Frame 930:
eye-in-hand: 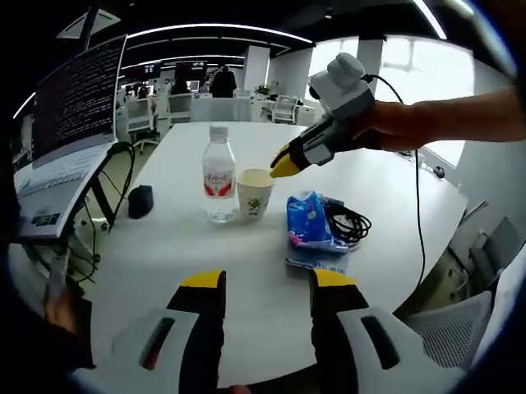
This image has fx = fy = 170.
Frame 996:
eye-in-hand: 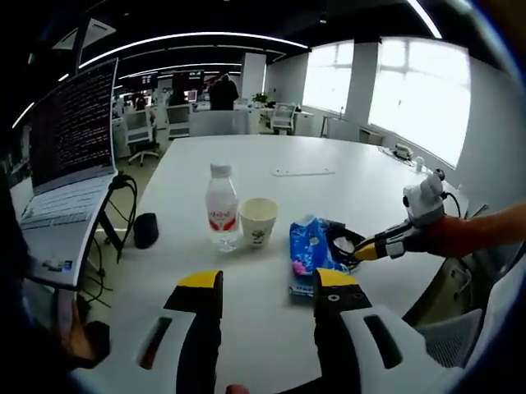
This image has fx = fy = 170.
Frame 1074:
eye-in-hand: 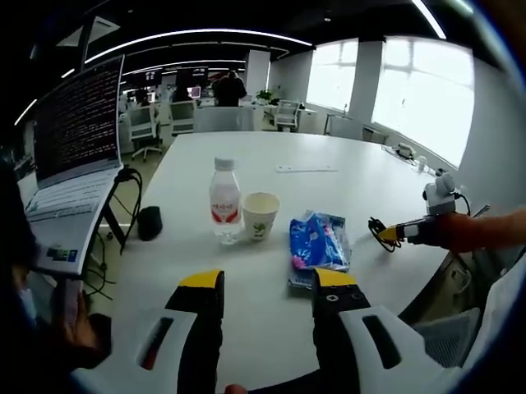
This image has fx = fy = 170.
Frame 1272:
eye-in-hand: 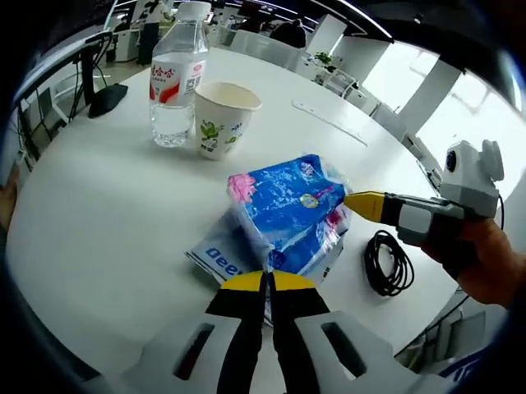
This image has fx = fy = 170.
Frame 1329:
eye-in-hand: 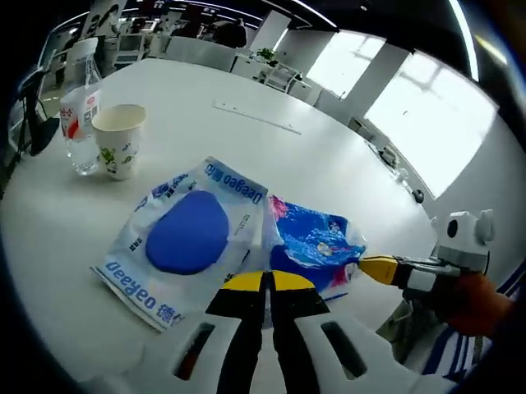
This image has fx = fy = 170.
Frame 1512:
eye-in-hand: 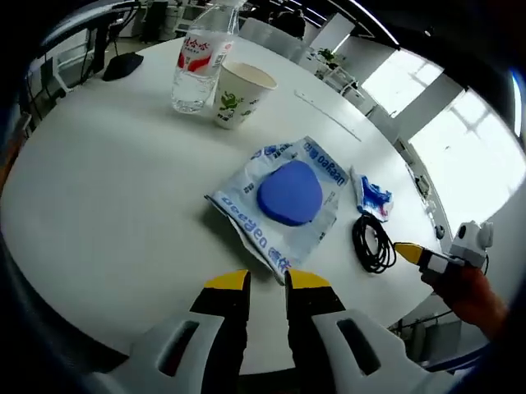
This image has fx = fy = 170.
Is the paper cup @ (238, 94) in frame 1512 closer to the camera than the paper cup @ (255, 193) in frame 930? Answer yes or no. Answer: Yes.
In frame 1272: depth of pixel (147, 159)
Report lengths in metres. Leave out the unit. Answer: 0.166
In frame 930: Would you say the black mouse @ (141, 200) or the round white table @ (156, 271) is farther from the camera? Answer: black mouse
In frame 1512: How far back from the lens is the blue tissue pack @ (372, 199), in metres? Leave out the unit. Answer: 0.326
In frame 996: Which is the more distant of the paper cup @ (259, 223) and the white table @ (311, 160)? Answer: white table
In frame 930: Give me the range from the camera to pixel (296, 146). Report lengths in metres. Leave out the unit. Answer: 0.237
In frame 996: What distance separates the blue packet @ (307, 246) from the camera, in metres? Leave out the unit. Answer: 0.320
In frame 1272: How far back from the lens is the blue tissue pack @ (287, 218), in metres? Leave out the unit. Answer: 0.133
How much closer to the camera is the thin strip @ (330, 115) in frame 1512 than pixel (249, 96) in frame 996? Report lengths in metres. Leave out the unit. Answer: 4.789
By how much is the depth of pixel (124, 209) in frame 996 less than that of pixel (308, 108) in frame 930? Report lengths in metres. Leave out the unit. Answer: 1.852
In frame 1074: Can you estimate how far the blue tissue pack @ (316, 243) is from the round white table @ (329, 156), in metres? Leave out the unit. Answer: 0.647
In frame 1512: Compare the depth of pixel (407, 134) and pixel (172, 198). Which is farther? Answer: pixel (407, 134)
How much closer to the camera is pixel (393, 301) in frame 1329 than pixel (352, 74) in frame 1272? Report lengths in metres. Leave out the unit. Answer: 3.328
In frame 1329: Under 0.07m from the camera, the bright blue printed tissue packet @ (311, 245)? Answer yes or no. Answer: No.
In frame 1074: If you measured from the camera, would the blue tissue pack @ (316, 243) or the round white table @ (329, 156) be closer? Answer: blue tissue pack
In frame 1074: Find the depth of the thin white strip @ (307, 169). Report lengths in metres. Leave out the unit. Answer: 0.677
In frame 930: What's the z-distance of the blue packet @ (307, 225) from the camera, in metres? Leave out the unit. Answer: 0.307
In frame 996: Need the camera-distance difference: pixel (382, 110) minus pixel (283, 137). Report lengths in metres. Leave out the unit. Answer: 1.067
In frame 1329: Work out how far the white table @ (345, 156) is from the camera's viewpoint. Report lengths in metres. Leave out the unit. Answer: 0.635
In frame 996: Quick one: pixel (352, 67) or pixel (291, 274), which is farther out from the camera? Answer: pixel (352, 67)
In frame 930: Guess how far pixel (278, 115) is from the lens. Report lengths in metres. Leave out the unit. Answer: 3.291
